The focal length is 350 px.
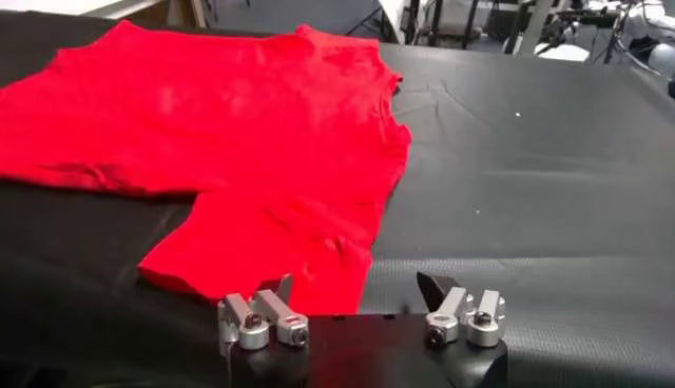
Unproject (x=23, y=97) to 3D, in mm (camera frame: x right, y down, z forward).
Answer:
(-366, -118, 398)

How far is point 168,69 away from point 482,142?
1.379 feet

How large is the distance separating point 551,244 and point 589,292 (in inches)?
1.87

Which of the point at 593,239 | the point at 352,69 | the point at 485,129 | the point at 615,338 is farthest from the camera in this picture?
the point at 352,69

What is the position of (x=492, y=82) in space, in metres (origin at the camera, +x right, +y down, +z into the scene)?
(0.235, -0.180, 0.530)

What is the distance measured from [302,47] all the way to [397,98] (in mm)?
191

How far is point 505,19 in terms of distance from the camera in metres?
3.341

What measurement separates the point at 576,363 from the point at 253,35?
0.677 meters

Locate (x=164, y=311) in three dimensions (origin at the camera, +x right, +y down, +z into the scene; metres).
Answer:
(-0.115, 0.073, 0.225)

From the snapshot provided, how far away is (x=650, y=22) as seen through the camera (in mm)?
1172

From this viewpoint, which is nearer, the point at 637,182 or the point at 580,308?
the point at 580,308

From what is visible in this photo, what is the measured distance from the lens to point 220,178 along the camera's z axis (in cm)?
32.0

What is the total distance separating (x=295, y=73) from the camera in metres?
0.496

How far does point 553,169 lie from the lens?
0.368 m

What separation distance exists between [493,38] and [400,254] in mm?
3737

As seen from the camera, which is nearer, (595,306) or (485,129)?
(595,306)

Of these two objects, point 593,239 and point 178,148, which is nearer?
point 593,239

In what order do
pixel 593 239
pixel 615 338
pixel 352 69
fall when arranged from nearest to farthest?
pixel 615 338 → pixel 593 239 → pixel 352 69

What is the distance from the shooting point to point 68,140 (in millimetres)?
348

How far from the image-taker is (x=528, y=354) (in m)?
0.215

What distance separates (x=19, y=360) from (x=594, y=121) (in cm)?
62.5

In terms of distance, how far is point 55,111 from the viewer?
15.21 inches

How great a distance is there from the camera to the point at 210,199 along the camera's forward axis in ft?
0.966
